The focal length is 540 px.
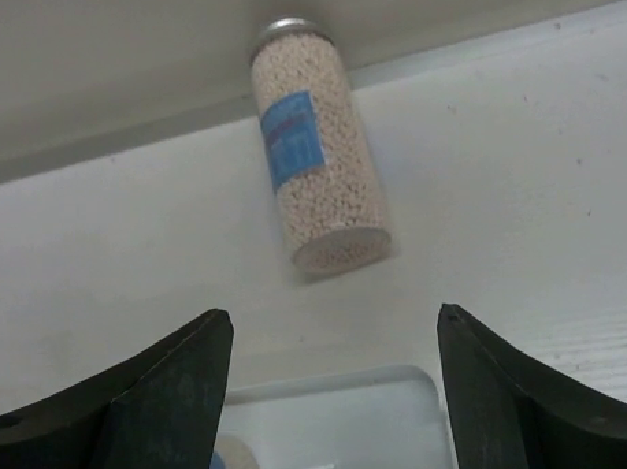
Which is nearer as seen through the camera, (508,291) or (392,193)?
(508,291)

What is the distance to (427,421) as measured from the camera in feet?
0.889

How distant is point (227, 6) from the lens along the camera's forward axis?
13.26 inches

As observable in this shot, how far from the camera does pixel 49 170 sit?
43.5 cm

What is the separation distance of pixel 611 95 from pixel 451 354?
0.250 m

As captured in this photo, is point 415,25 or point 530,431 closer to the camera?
point 530,431

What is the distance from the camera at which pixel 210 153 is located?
38.6cm

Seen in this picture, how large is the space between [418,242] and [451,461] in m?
0.120

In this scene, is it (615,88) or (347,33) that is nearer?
(615,88)

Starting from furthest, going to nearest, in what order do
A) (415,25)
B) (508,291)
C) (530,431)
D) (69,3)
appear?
1. (415,25)
2. (69,3)
3. (508,291)
4. (530,431)

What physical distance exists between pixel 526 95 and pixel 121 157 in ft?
0.948

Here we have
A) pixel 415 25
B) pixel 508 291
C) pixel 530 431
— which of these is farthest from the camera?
pixel 415 25

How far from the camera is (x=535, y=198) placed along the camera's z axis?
0.296 metres

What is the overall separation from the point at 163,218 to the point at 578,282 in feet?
0.874

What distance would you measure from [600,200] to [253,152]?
0.722 ft

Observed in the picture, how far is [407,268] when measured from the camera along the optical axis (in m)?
0.307

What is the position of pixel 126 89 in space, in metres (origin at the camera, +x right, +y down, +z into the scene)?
(-0.137, -0.107, 0.408)

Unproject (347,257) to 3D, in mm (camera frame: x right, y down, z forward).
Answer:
(19, 13, 304)

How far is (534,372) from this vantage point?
91mm

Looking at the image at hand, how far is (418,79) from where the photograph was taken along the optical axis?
13.84 inches

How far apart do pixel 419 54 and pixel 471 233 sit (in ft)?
0.468

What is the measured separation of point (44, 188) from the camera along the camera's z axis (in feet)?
1.403

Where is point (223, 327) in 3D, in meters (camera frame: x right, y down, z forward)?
(-0.023, 0.025, 0.143)
